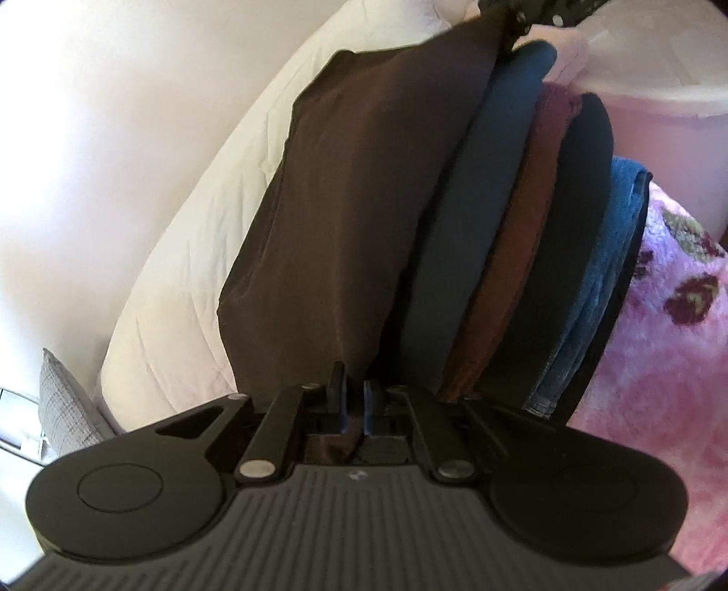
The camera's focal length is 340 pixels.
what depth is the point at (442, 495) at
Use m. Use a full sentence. Measured from the camera, the point at (442, 495) is 0.054 metres away.
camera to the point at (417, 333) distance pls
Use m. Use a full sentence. The camera is separated from the point at (417, 333) by 0.124 metres.
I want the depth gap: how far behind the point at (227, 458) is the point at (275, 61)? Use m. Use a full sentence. The camera's distance to the point at (275, 61) is greater than its distance to the point at (227, 458) by 0.317 metres.
